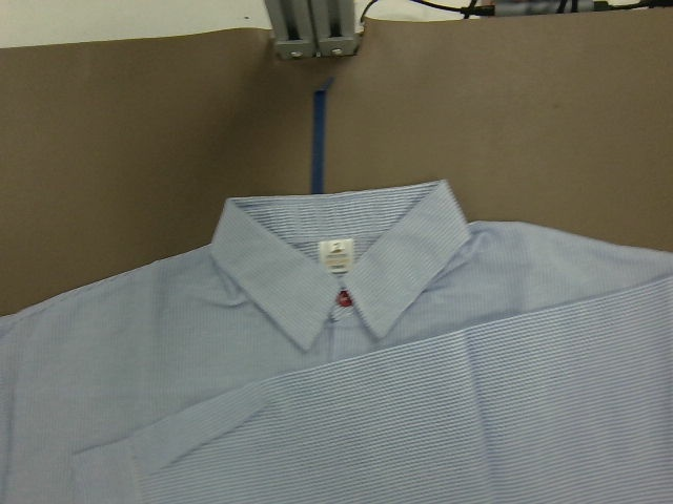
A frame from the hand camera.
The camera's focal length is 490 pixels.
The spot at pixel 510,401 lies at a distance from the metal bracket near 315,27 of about 30 centimeters.
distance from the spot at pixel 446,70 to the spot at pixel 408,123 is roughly 5 centimeters
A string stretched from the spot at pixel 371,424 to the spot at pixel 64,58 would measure 40 centimeters.
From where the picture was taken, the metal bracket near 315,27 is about 36 centimeters away.
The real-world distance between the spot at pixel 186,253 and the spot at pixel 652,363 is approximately 35 centimeters.
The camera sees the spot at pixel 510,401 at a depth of 34 centimeters.
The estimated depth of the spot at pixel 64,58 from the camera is 42 centimeters.
